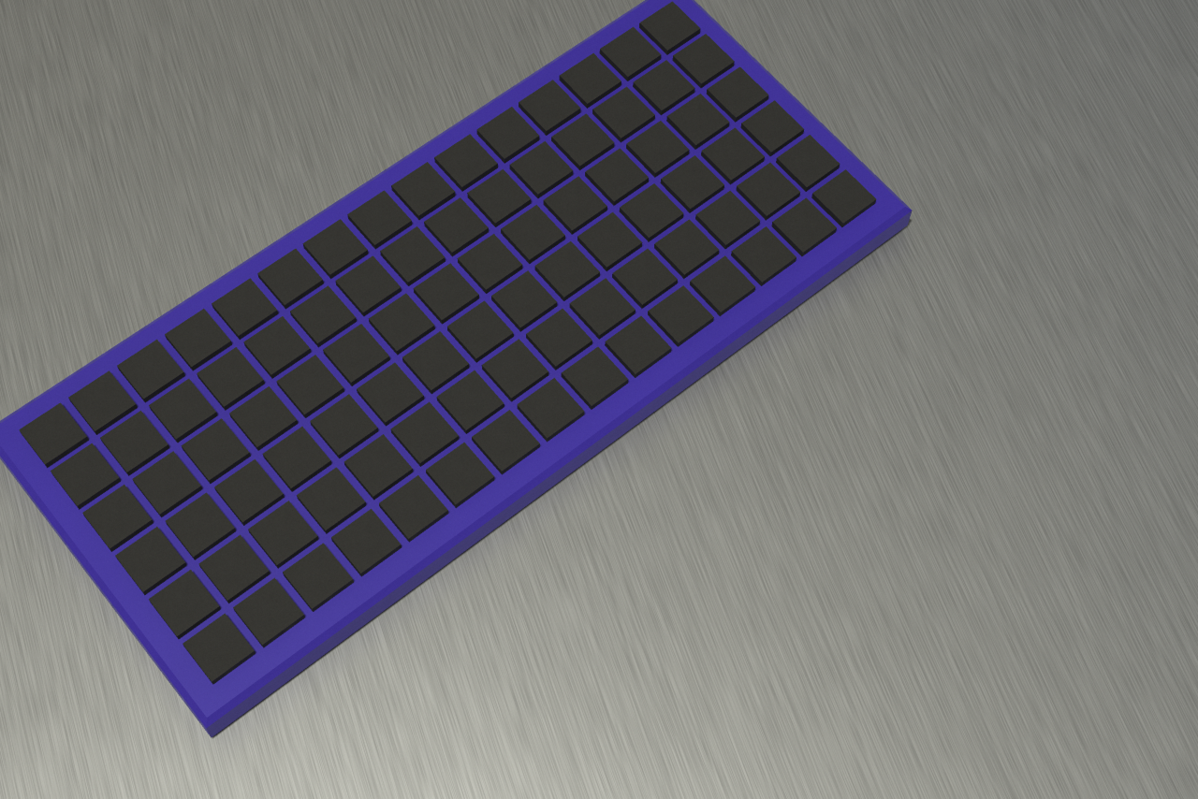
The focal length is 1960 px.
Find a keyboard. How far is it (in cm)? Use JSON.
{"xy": [439, 349], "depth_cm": 66.0}
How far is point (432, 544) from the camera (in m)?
0.632
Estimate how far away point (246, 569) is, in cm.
62.3
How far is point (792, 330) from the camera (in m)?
0.686
